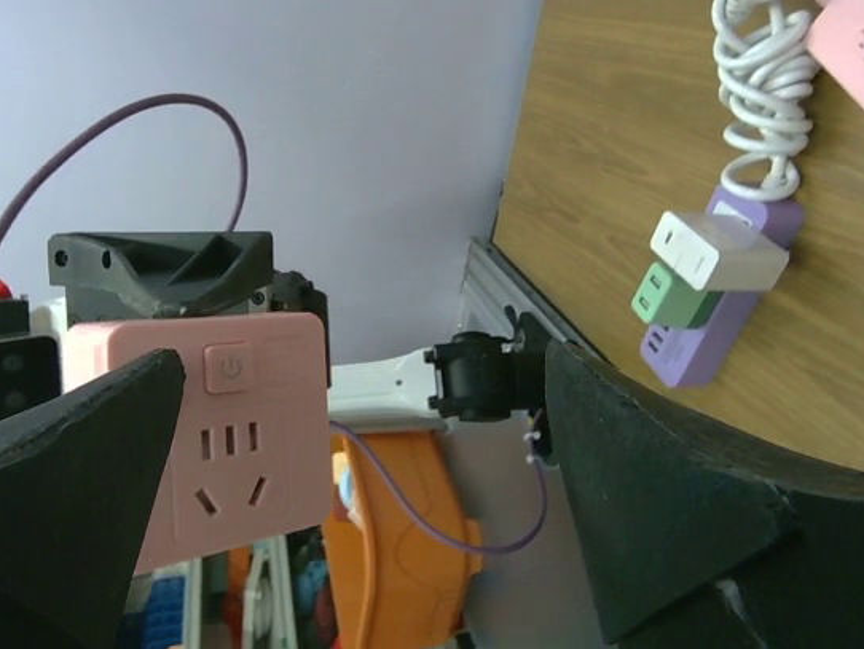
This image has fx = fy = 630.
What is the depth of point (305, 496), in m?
0.169
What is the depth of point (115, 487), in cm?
11.2
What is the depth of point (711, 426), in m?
0.092
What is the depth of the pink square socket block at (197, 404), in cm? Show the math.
Physical size ≈ 5.8 cm
Endpoints: (192, 319), (206, 556)
Size in the image = √((206 - 192)² + (556 - 319)²) = 237 px
Depth = focal length × physical size / size in the image = 630 × 5.8 / 237 = 15.4 cm
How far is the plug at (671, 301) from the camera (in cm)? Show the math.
Physical size ≈ 5.2 cm
Endpoints: (639, 285), (706, 319)
Size in the image = √((706 - 639)² + (319 - 285)²) = 75 px
Depth = focal length × physical size / size in the image = 630 × 5.2 / 75 = 43.7 cm
